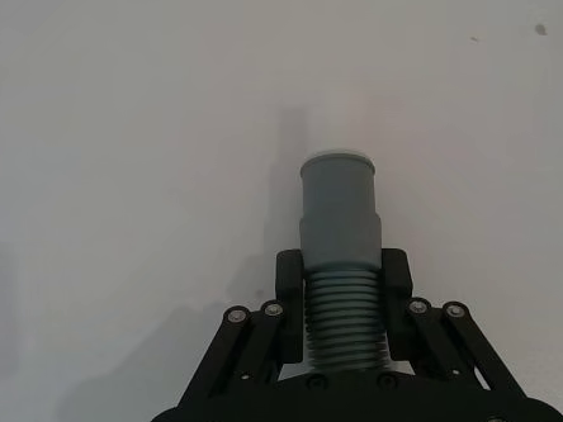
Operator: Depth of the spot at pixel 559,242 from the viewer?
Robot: 6.6 in
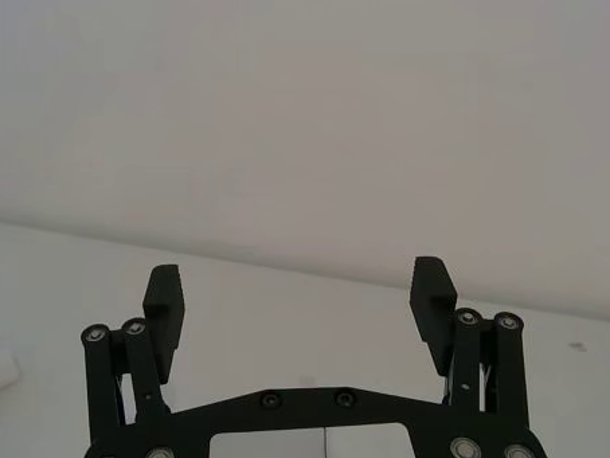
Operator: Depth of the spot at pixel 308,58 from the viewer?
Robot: 13.2 in
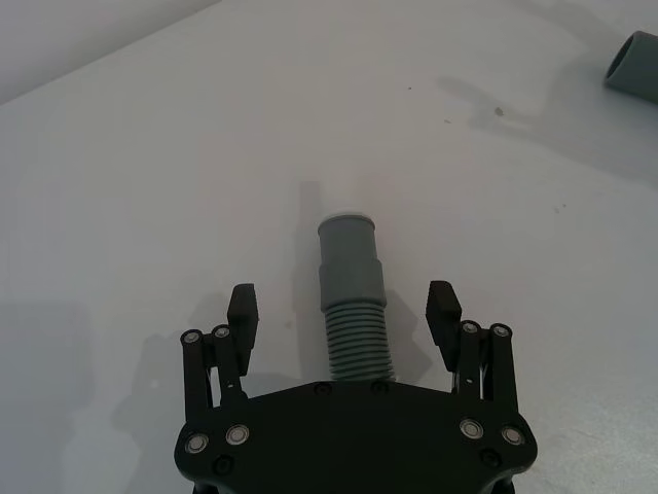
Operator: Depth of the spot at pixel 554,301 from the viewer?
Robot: 7.3 in
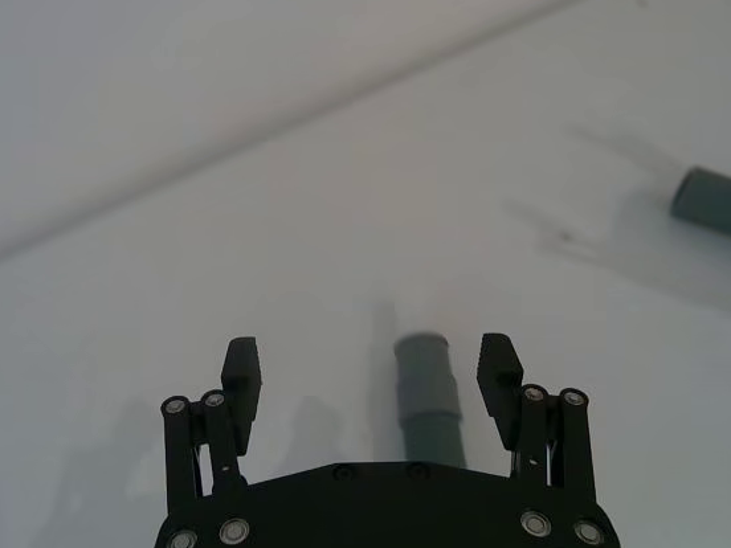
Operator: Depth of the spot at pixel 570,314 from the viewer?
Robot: 10.5 in
